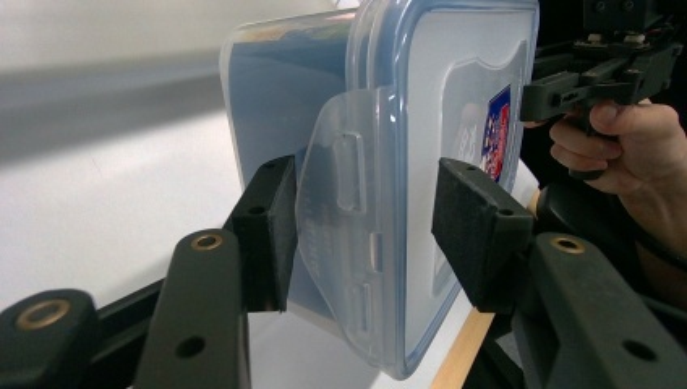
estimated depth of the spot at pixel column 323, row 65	10.9 cm
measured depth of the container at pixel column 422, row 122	13.0 cm
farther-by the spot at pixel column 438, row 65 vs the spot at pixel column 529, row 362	6.2 cm
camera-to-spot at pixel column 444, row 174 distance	10.8 cm
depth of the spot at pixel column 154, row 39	22.3 cm
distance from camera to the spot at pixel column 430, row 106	13.6 cm
